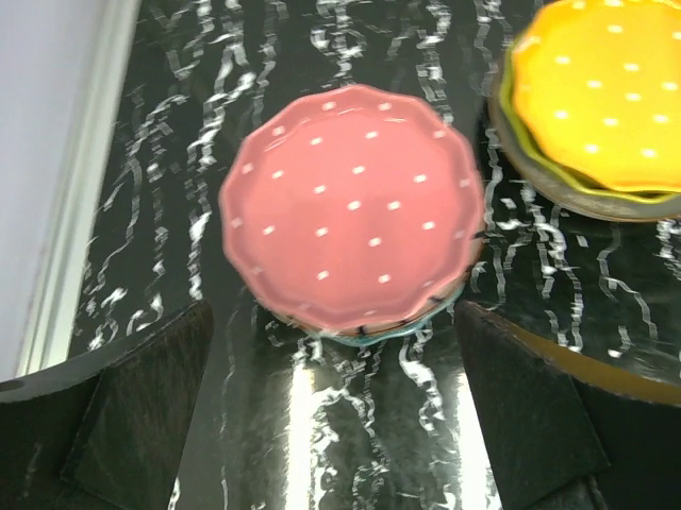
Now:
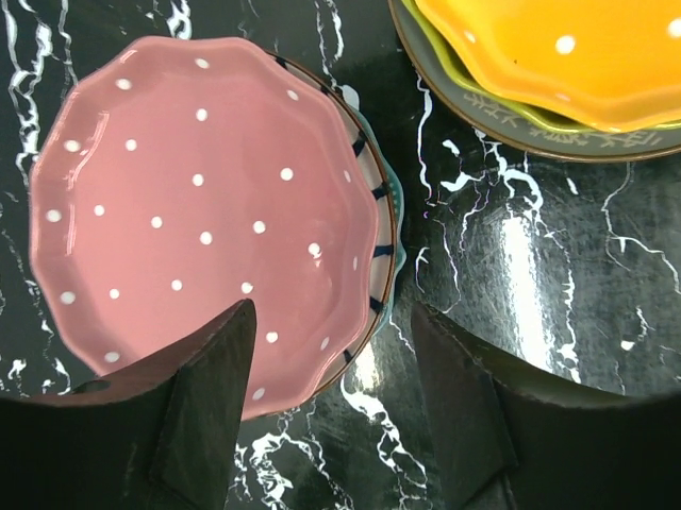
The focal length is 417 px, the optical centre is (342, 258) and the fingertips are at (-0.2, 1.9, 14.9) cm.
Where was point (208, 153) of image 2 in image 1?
[369, 156]
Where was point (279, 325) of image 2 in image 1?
[391, 270]
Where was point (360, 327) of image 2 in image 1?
[453, 276]
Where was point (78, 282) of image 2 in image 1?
[247, 214]
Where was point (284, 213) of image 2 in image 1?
[413, 200]
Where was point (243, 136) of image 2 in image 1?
[395, 152]
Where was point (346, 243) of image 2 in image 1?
[454, 224]
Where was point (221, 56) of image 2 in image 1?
[397, 105]
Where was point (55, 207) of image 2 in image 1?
[251, 163]
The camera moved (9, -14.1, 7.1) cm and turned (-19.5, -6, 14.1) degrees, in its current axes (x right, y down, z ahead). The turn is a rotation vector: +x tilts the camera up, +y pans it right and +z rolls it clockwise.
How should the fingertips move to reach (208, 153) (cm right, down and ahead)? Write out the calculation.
In image 1: (369, 156)
Lens distortion: small
Corrected for the turn = (369, 156) rotated by (19.5, 6, -14.1) degrees = (371, -26)
Disparity in y = -26 - 153 = -179 px
Pixels from centre = -26 - 258 = -284 px
Depth = (focal length * move down - pixels from centre * move ahead) / disparity = (417 * (-14.1) - (-284) * 7.1) / (-179) = (-5879.7 - (-2016.4)) / (-179) = -3863.3 / (-179) = 21.6 cm
Right of the camera = (x - centre x) * depth / focal length = (208 - 342) * 21.6 / 417 = -6.9 cm
Down from the camera = (y - centre y) * depth / focal length = (153 - 258) * 21.6 / 417 = -5.4 cm
Offset = (right, down, depth) - fingertips = (-6.9, -5.4, 21.6) - (-0.2, 1.9, 14.9) = (-6.7, -7.3, 6.7) cm
If I closed now, would that point be between the fingertips? no
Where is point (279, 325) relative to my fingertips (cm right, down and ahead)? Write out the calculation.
In image 1: (391, 270)
Lens distortion: small
Corrected for the turn = (391, 270) rotated by (19.5, 6, -14.1) degrees = (423, 105)
Disparity in y = 105 - 325 = -220 px
Pixels from centre = 105 - 258 = -153 px
Depth = (focal length * move down - pixels from centre * move ahead) / disparity = (417 * (-14.1) - (-153) * 7.1) / (-220) = (-5879.7 - (-1086.3)) / (-220) = -4793.4 / (-220) = 21.8 cm
Right of the camera = (x - centre x) * depth / focal length = (279 - 342) * 21.8 / 417 = -3.3 cm
Down from the camera = (y - centre y) * depth / focal length = (325 - 258) * 21.8 / 417 = 3.5 cm
Offset = (right, down, depth) - fingertips = (-3.3, 3.5, 21.8) - (-0.2, 1.9, 14.9) = (-3.1, 1.6, 6.9) cm
If I closed now, would that point be between the fingertips? no
